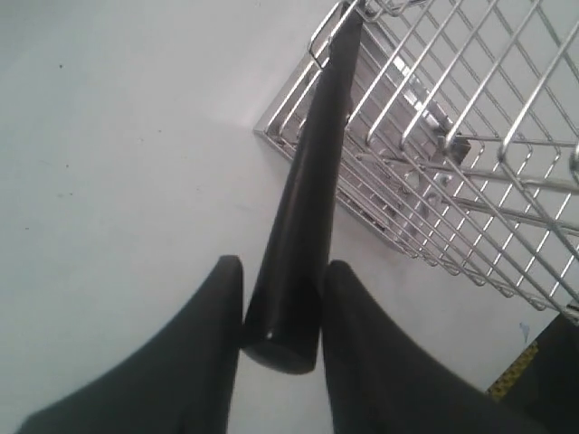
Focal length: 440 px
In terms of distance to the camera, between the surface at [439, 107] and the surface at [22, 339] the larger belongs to the surface at [439, 107].
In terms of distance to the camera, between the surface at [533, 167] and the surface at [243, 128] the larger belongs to the surface at [533, 167].
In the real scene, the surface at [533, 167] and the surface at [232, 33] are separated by 0.317 m, point to point.
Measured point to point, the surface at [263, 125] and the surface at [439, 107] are 0.147 m apart.
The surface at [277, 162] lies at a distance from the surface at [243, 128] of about 0.031 m.
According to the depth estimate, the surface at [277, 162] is 0.286 m from the camera.
